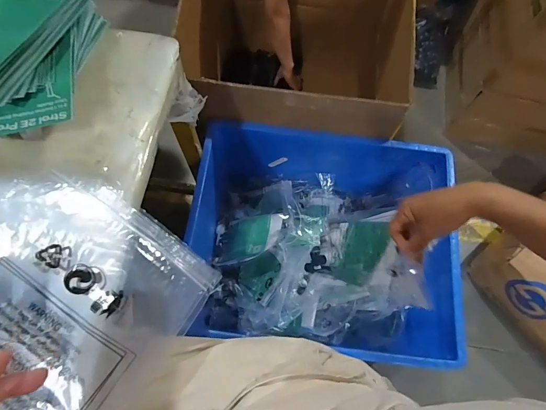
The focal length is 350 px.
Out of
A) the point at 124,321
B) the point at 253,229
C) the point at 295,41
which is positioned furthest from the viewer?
the point at 295,41

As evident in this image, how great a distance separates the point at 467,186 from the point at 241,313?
695mm

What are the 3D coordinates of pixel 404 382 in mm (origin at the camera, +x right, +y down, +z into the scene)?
(381, 512, 1003)

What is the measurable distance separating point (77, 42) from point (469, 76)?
46.70 inches

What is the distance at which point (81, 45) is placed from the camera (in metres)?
0.448

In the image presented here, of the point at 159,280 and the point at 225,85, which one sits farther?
the point at 225,85

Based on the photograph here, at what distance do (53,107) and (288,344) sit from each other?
0.405 m

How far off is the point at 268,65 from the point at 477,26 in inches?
28.32

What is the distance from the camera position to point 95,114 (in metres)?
0.459

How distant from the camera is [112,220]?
0.385 metres

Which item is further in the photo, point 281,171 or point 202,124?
point 281,171

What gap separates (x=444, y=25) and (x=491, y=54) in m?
0.396

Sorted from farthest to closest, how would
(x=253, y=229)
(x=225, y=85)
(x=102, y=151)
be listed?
1. (x=253, y=229)
2. (x=225, y=85)
3. (x=102, y=151)

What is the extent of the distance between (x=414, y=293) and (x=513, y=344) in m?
0.879

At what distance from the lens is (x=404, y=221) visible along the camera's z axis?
0.448 metres

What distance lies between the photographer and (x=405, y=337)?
89.5 centimetres

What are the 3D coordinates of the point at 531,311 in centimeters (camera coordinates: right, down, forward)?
(70.6, 29.3, 94.8)

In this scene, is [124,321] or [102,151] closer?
[124,321]

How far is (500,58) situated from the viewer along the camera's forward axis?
0.998 meters

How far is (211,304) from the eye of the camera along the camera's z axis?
1.002 meters

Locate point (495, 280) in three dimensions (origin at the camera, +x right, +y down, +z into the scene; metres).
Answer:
(0.648, 0.218, 1.009)

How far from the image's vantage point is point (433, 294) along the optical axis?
30.58 inches

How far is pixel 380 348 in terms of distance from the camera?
0.932 meters
